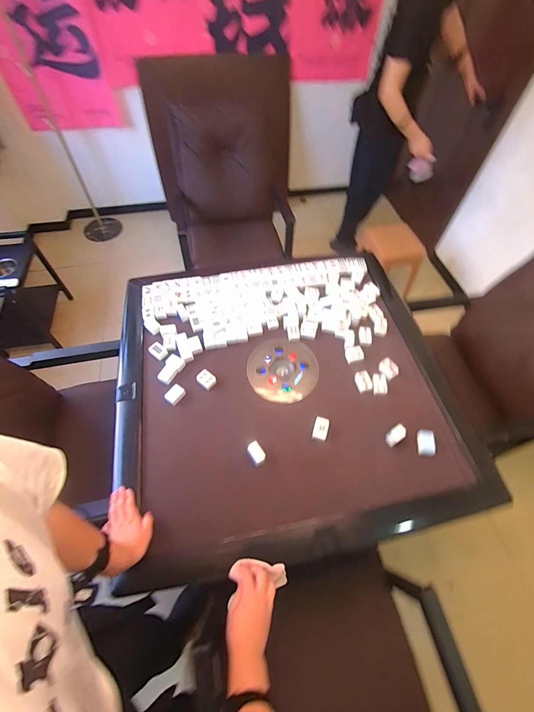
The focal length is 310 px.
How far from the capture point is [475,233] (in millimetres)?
2055

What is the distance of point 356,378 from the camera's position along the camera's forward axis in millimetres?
933

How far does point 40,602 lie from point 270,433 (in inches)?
25.20

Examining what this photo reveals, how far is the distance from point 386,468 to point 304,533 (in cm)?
26.0

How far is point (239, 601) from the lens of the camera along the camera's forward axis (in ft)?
1.996

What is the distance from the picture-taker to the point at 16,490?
32.1 centimetres

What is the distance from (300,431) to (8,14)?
258.9cm

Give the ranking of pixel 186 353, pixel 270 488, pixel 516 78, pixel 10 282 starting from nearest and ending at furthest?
pixel 270 488
pixel 186 353
pixel 10 282
pixel 516 78

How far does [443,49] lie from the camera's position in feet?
5.258

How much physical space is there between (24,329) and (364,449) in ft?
6.389

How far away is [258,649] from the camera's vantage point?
21.66 inches

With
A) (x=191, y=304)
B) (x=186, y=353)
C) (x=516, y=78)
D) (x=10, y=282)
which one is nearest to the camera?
(x=186, y=353)

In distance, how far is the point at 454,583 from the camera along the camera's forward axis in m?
1.189

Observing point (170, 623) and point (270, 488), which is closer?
point (270, 488)

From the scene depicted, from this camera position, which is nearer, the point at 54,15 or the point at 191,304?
the point at 191,304

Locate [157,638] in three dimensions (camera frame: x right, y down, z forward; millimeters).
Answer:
(-395, 1021, 1132)

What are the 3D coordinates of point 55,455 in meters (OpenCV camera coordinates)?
(-0.319, 0.150, 0.473)

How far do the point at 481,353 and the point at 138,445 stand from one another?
1.243 meters

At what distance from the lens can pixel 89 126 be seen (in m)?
2.161

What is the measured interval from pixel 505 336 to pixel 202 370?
3.511ft

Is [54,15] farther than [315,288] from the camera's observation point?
Yes

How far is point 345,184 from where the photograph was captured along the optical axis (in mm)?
2467

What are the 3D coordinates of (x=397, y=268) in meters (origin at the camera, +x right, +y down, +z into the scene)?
(0.778, -0.519, 1.869)
